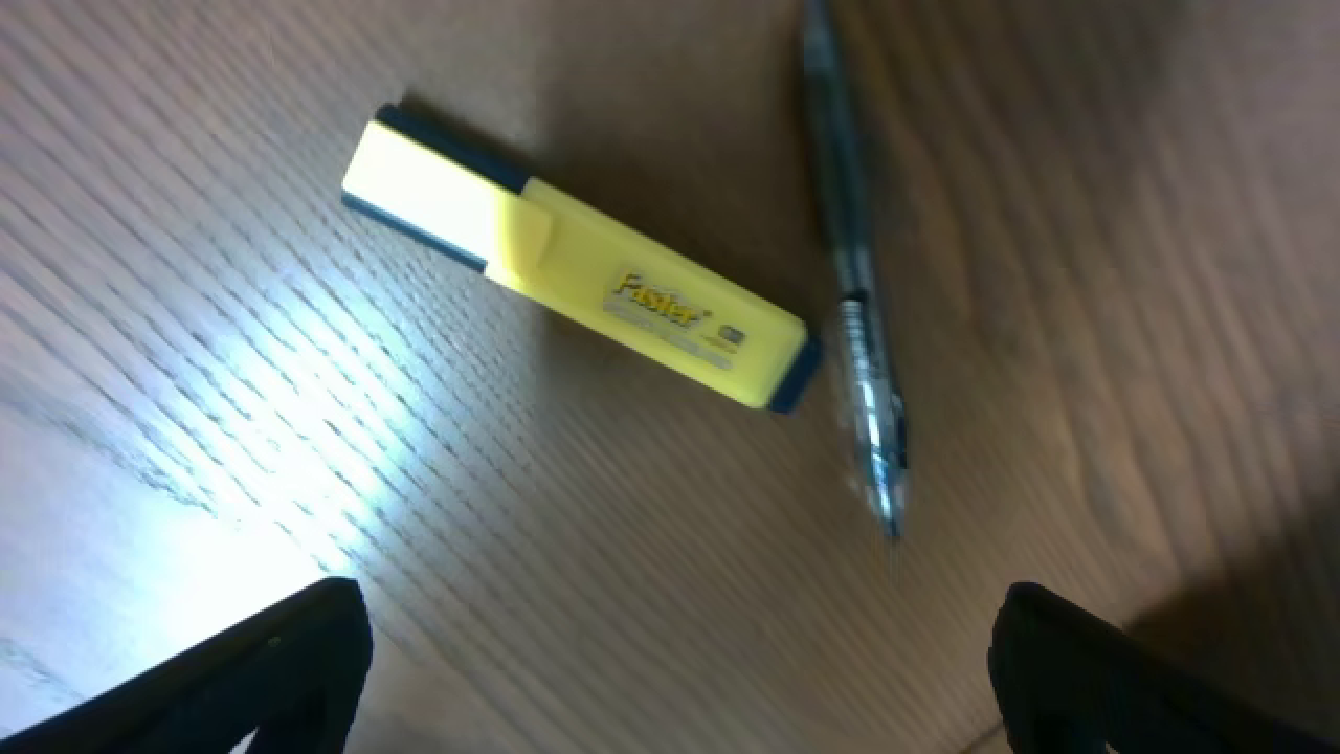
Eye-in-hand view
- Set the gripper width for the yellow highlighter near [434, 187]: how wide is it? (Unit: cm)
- The yellow highlighter near [434, 187]: about 2.4 centimeters.
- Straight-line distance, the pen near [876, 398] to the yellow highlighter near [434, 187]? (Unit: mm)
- Best guess: 122 millimeters.
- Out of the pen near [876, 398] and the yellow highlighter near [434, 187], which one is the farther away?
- The pen, I'd say.
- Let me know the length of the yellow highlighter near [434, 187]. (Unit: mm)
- It's 115 millimeters long.
